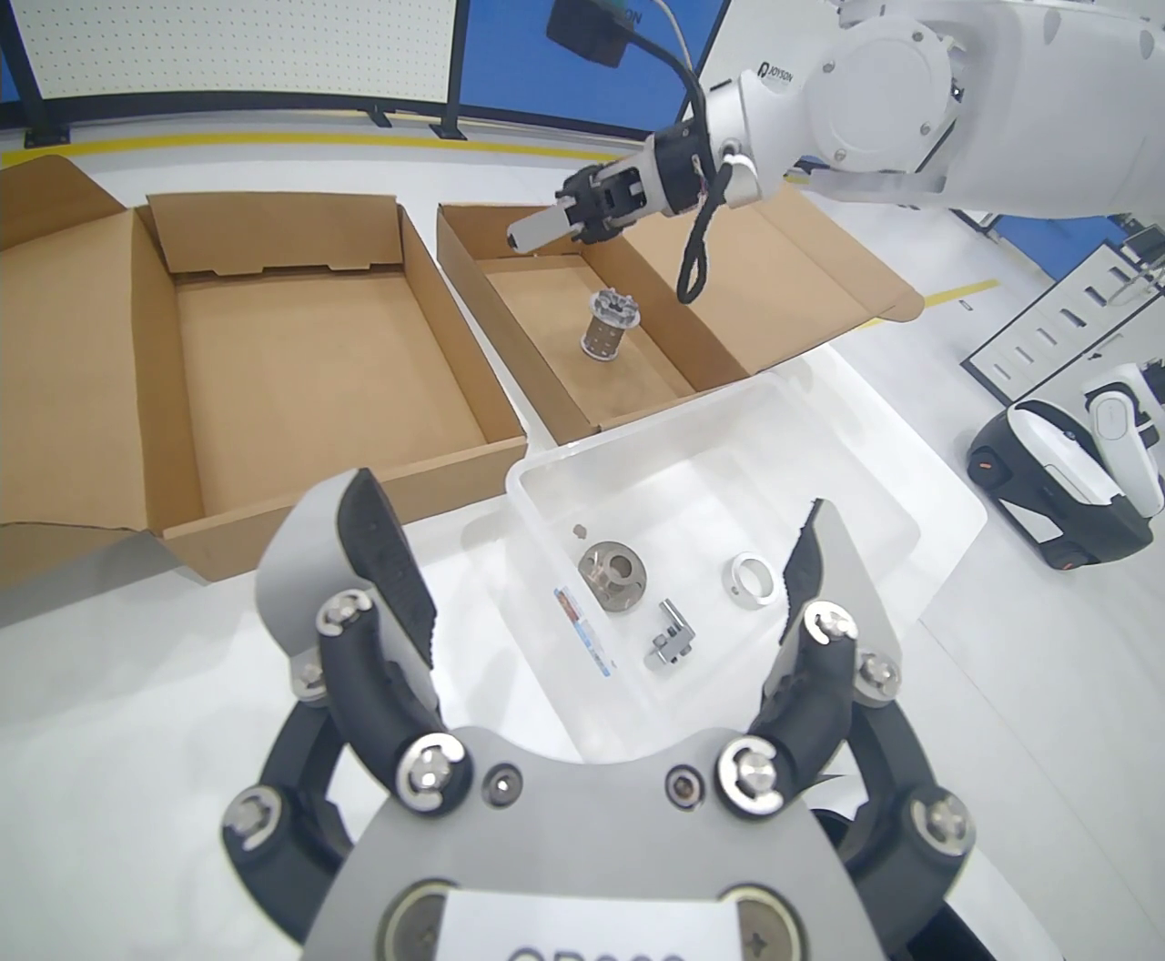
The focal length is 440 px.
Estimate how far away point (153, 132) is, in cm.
109.8
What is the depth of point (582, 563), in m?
0.35
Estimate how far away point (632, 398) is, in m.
0.47
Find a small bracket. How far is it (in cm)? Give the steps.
Location: (669, 641)
Edge pixels: (668, 663), (679, 611)
Apparent size = sqrt((679 - 668)**2 + (663 - 611)**2) = 53 px
Actual size ~ 4.0 cm
Distance from the camera = focal length * actual size / apparent size = 440 * 4.0 / 53 = 33.2 cm
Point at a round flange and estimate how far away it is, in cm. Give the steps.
Location: (612, 573)
Edge pixels: (596, 543), (634, 605)
Apparent size = sqrt((634 - 596)**2 + (605 - 543)**2) = 73 px
Actual size ~ 5.7 cm
Distance from the camera = focal length * actual size / apparent size = 440 * 5.7 / 73 = 34.4 cm
